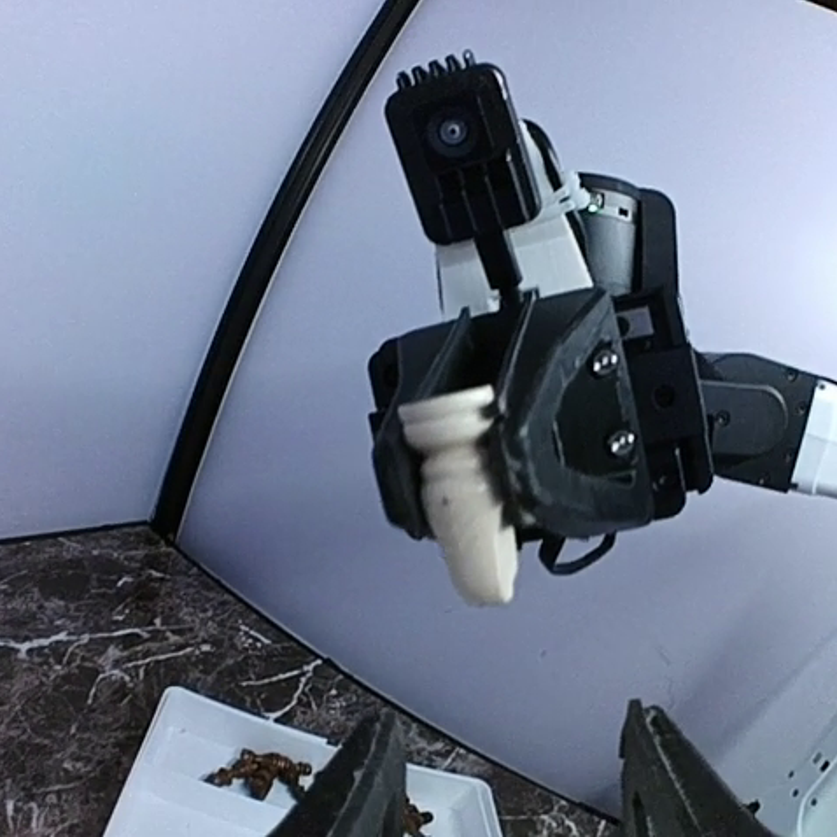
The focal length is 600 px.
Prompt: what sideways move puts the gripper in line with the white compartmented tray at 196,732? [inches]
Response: 9.4in left

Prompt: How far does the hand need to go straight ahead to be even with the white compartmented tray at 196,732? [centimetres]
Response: 18.7cm

